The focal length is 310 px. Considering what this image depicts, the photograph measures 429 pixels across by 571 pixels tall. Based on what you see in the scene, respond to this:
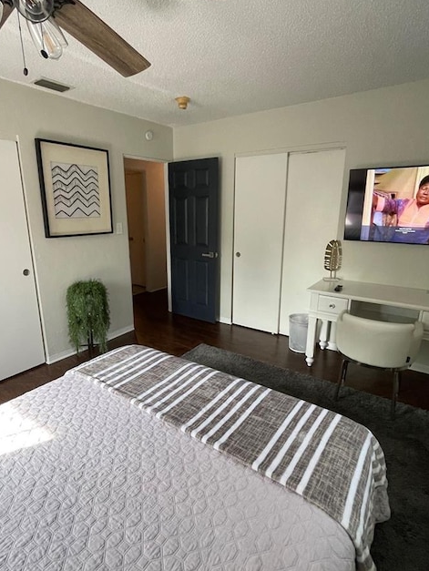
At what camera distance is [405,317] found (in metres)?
2.84

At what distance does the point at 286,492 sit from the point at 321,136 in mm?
3024

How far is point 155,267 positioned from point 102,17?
13.0 feet

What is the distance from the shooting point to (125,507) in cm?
96

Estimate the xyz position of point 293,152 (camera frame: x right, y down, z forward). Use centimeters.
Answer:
(80, -135, 328)

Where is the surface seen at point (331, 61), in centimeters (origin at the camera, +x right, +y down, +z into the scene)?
(79, -152, 221)

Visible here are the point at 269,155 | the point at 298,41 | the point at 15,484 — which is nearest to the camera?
the point at 15,484

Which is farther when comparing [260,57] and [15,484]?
[260,57]

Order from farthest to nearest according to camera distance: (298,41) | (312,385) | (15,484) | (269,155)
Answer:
(269,155), (312,385), (298,41), (15,484)

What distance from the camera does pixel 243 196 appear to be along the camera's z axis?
3.64m

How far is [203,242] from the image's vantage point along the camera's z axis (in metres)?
3.91

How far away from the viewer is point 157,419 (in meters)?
1.36

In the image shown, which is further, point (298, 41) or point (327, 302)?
point (327, 302)

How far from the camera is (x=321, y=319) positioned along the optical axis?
9.50ft

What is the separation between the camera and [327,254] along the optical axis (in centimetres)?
310

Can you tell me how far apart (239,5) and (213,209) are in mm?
2215

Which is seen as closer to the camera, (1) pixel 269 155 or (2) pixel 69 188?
(2) pixel 69 188

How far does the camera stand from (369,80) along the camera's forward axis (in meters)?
2.56

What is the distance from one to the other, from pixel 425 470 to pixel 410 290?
4.94 feet

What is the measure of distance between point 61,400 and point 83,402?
0.11 m

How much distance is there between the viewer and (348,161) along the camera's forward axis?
2.99 meters

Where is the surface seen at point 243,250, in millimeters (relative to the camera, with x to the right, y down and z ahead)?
(334, -409, 3770)

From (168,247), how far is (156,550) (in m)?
3.65
